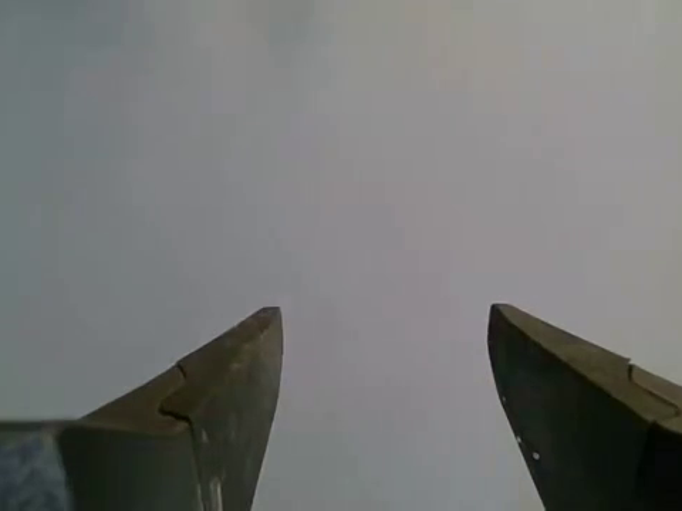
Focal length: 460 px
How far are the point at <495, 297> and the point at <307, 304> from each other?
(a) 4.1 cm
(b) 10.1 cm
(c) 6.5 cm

(b) 10.1 cm

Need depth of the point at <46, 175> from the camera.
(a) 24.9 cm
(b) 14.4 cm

(a) 24.9 cm

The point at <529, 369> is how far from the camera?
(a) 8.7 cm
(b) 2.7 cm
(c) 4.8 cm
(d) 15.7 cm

(a) 8.7 cm

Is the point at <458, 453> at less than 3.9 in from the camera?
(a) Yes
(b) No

(b) No

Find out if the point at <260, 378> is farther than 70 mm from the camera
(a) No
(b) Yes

(b) Yes

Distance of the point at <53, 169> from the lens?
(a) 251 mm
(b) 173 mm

(a) 251 mm

